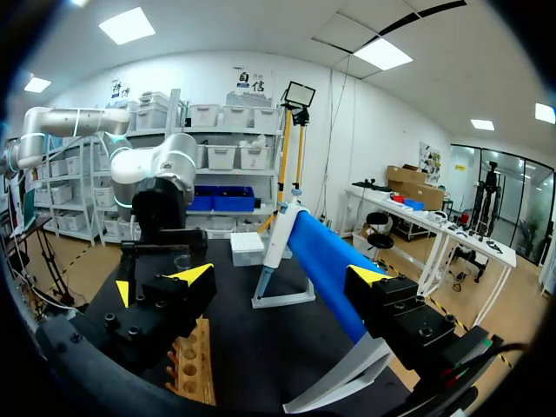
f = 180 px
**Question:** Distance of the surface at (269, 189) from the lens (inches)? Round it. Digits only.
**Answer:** 95

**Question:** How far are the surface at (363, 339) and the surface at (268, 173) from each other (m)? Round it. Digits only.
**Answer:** 1.79

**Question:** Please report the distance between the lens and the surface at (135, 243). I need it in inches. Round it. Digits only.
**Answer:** 8

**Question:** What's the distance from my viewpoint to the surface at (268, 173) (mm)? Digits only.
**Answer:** 1840

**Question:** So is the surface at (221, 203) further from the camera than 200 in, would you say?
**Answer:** no

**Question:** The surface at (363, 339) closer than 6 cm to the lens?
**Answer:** no

